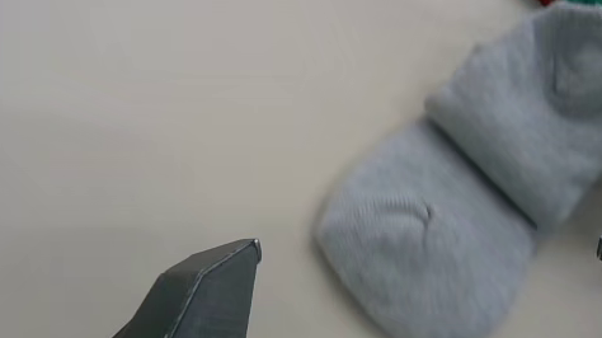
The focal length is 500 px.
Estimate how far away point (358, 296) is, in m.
0.15
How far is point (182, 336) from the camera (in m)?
0.07
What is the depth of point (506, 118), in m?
0.20
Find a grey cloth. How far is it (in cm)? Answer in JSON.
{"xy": [423, 234], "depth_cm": 17.4}
